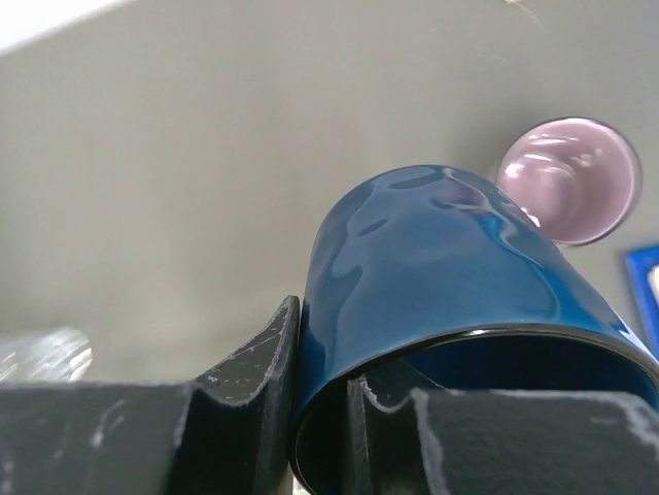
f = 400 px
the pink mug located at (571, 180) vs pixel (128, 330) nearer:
pink mug located at (571, 180)
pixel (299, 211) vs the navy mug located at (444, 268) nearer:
navy mug located at (444, 268)
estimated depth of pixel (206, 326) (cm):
40.9
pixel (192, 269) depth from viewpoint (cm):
41.0
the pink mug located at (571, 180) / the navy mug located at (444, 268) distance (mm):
315
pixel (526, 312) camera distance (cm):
7.8
